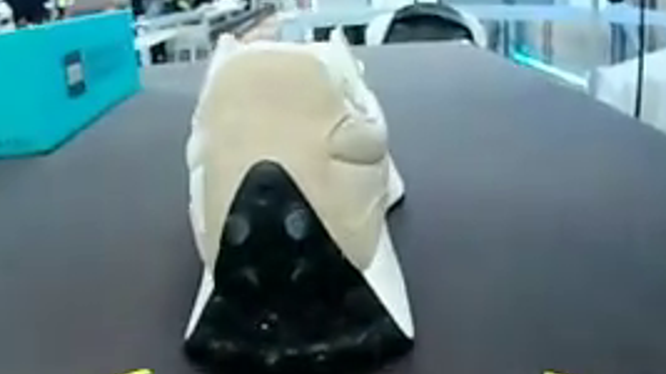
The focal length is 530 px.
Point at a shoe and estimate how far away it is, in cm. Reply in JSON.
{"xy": [288, 193], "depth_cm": 16.8}
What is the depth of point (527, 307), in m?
0.228
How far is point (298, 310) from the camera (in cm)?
18.2
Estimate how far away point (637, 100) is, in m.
1.778
